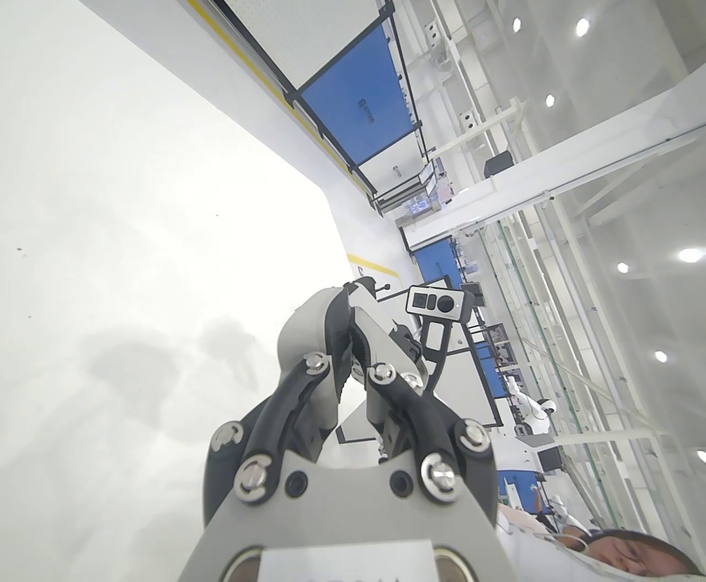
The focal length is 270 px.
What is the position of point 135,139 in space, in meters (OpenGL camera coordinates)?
(-0.238, 0.189, -0.278)

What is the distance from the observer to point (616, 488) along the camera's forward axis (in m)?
3.400

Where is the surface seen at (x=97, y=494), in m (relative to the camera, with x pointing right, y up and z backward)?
(-0.177, -0.134, -0.170)

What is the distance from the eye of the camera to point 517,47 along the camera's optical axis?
2.945 meters

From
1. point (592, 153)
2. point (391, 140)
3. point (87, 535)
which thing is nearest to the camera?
point (87, 535)

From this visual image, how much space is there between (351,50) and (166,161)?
2121 millimetres

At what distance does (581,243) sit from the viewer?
3264 mm

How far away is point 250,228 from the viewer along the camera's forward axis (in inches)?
16.13

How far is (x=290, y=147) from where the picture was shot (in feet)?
5.970

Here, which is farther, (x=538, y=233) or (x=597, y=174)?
(x=538, y=233)

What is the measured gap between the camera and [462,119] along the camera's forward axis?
3501 millimetres

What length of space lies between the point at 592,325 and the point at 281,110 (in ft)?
14.689

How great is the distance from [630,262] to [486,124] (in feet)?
7.655

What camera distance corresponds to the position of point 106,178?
241 millimetres

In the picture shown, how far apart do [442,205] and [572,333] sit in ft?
9.183

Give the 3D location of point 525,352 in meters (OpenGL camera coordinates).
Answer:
(2.901, -0.739, -4.054)

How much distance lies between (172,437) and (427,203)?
3.582 m

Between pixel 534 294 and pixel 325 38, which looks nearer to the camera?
pixel 325 38

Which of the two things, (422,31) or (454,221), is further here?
(422,31)

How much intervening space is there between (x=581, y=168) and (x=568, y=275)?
73.44 inches

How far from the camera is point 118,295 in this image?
0.224m

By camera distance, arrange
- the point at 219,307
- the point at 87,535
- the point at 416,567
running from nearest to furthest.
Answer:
the point at 416,567 → the point at 87,535 → the point at 219,307

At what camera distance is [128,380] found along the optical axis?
212mm
